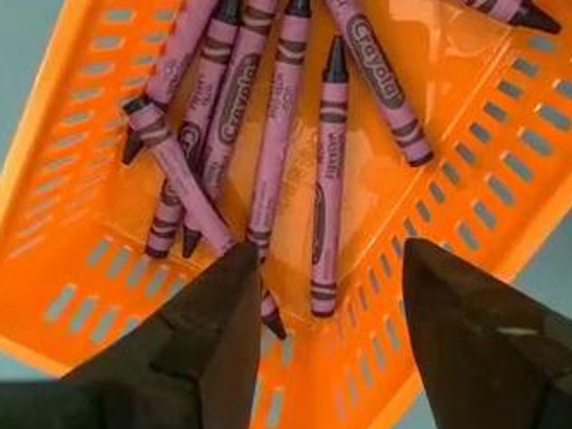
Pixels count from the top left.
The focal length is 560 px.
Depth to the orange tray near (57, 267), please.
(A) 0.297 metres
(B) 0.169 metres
(B)
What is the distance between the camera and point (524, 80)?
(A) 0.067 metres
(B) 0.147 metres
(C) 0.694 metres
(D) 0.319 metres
(B)
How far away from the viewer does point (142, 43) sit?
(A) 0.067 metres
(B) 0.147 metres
(B)
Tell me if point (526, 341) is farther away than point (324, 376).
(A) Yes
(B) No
(B)
